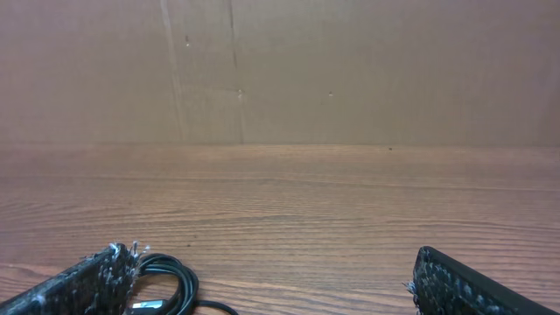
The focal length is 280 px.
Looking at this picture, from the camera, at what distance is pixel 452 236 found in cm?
35.3

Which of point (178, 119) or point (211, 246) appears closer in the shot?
point (211, 246)

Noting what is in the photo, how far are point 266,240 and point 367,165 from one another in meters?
0.259

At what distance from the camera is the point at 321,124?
2.006 ft

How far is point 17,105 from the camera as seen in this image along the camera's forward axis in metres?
0.693

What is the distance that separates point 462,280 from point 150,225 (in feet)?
1.342

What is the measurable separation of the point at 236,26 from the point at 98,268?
559 millimetres

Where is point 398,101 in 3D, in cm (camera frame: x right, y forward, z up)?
(24.4, 57.1, 10.9)

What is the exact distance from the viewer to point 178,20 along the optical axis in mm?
565

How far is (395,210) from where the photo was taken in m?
0.405

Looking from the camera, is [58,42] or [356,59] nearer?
[356,59]

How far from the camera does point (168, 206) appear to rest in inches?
17.50

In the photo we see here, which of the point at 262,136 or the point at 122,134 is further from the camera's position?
the point at 122,134

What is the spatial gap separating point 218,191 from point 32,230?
0.268 metres

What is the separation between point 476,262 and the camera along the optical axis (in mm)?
313

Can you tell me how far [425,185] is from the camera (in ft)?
1.499

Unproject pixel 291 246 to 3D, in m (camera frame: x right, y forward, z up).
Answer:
(0.018, 0.354, -0.112)

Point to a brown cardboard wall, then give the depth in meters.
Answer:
(280, 71), 0.579 meters
